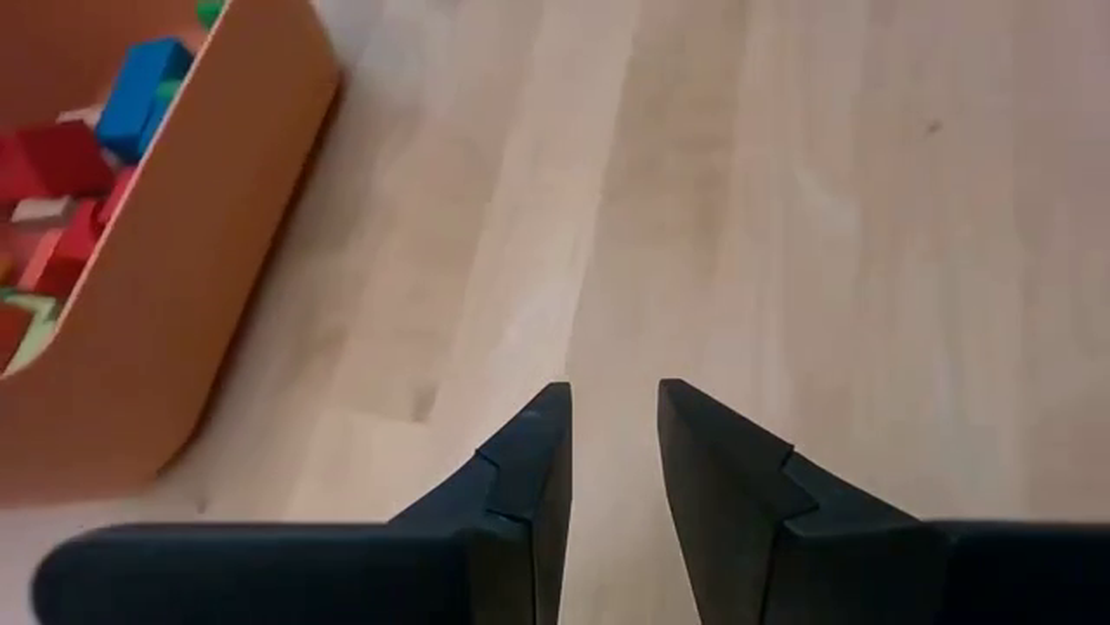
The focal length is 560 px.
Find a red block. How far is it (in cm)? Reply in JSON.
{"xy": [52, 162], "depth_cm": 25.0}
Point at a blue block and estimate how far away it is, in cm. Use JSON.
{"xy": [160, 59], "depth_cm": 27.5}
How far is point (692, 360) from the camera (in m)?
0.191
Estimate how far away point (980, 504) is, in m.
0.156
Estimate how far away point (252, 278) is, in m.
0.245
